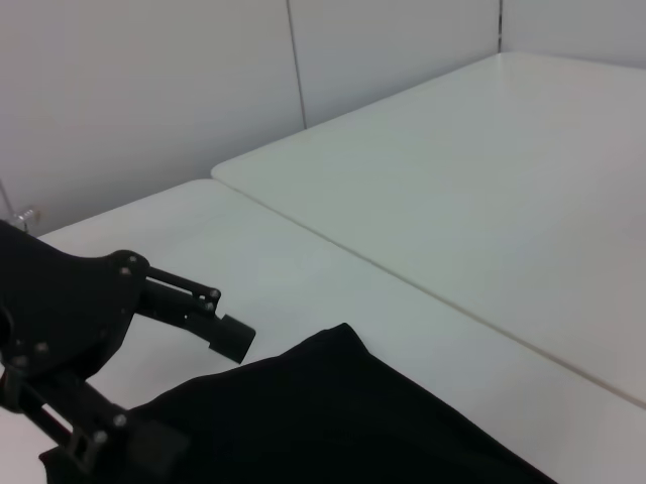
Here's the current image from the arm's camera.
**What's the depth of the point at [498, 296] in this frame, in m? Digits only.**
0.472

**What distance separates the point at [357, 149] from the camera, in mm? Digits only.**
765

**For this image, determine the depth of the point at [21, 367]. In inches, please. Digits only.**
9.8

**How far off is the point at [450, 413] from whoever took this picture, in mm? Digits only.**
374

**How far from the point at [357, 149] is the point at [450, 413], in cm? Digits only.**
45.1

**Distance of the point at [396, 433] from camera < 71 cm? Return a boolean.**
True

